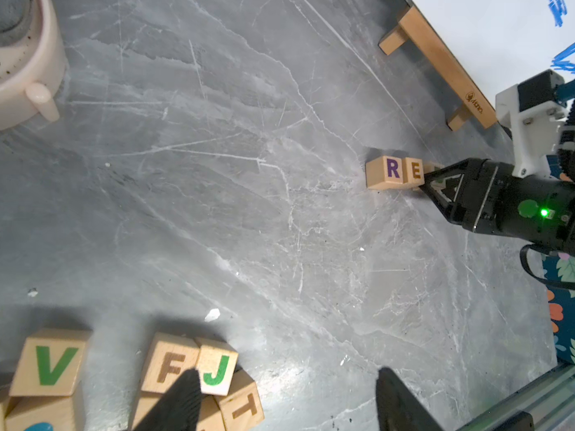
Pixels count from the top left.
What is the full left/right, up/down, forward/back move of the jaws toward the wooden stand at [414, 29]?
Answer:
Right 14.8 cm, up 13.6 cm, forward 33.8 cm
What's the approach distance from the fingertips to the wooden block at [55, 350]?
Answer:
5.0 cm
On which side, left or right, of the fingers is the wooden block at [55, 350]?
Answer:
Left
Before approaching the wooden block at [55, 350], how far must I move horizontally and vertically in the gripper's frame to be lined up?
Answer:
Left 13.8 cm, down 4.4 cm
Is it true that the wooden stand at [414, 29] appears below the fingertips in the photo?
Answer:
No
